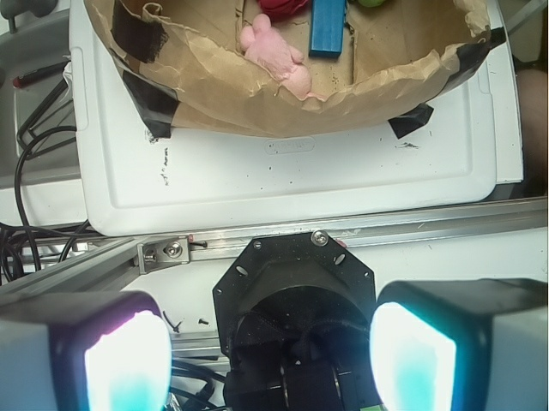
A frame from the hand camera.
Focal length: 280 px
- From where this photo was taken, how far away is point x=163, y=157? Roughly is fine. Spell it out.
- twenty-six centimetres
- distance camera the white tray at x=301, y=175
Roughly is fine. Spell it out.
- twenty-six centimetres
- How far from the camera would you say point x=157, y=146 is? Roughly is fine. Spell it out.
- twenty-six centimetres
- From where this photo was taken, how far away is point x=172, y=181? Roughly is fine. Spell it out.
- twenty-six centimetres
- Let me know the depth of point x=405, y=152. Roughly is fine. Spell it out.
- twenty-six centimetres
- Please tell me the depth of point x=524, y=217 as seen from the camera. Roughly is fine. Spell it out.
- twenty-six centimetres
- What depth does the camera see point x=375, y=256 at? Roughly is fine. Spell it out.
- twenty-six centimetres
